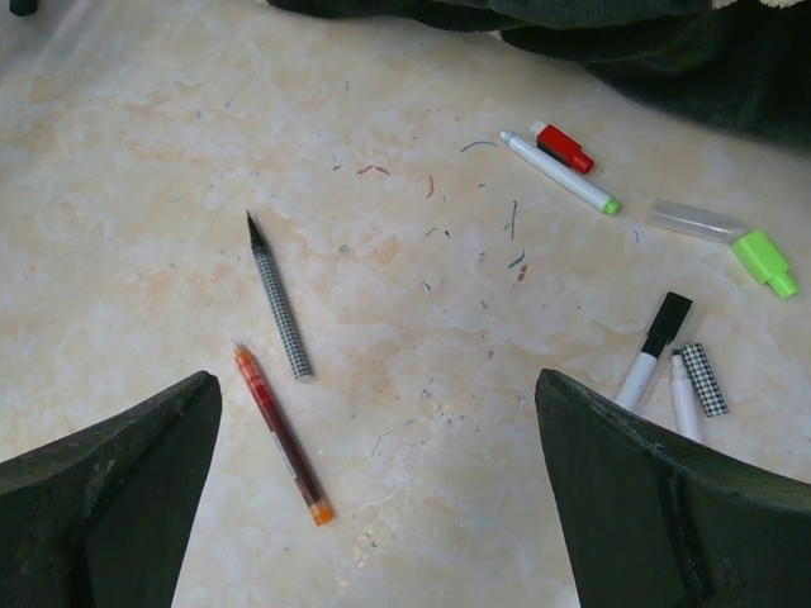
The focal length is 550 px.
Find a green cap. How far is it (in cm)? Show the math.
Location: (757, 252)
Edges: (744, 236), (790, 294)
Size in the image = √((790 - 744)² + (294 - 236)²) = 74 px
Real size ≈ 3.4 cm
Depth = focal length · real size / size in the image = 550 · 3.4 / 74 = 25.3 cm
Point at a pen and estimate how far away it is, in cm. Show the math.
Location: (596, 196)
Edges: (500, 134), (617, 211)
Size in the image = √((617 - 500)² + (211 - 134)²) = 140 px
Real size ≈ 8.2 cm
Depth = focal length · real size / size in the image = 550 · 8.2 / 140 = 32.2 cm
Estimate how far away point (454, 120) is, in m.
0.34
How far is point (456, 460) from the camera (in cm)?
28.9
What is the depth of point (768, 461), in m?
0.25
